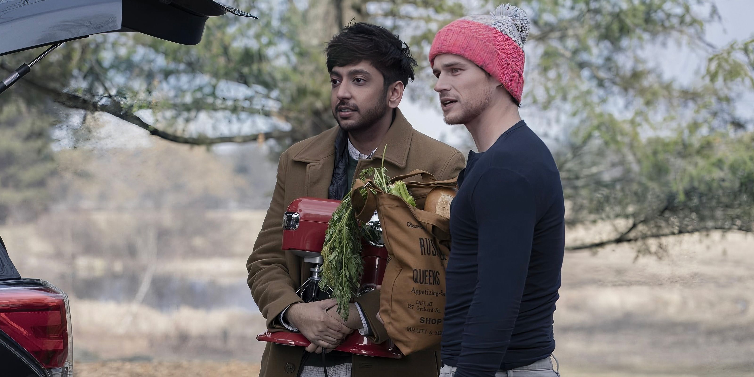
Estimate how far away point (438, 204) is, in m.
3.717
